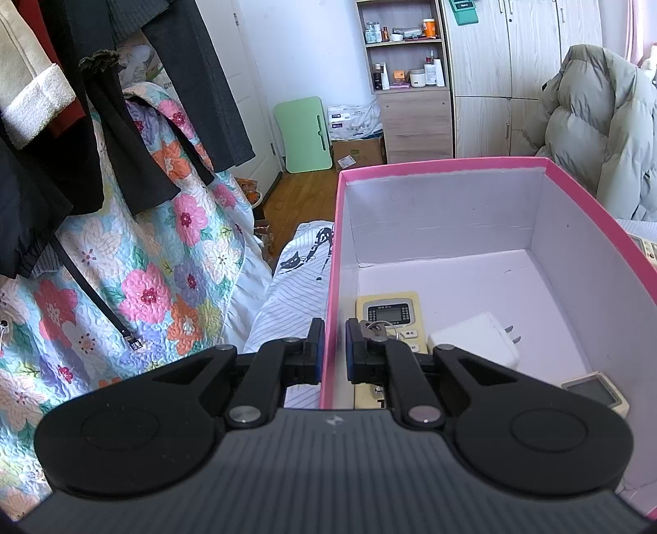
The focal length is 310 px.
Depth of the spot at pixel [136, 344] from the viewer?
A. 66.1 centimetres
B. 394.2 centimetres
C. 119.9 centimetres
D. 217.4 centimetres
A
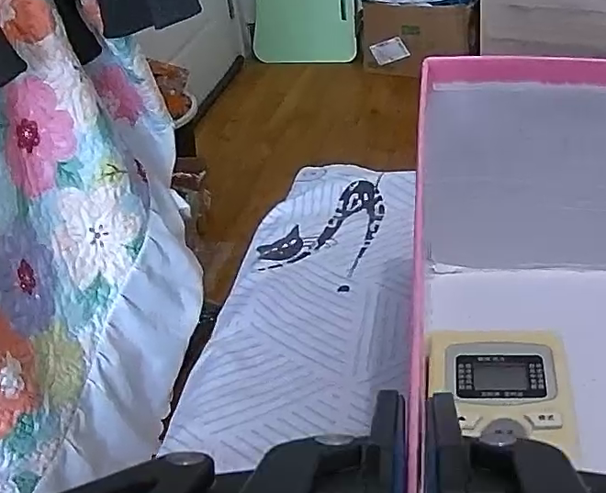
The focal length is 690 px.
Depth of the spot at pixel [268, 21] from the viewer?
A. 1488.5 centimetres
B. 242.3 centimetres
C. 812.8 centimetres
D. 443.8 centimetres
B
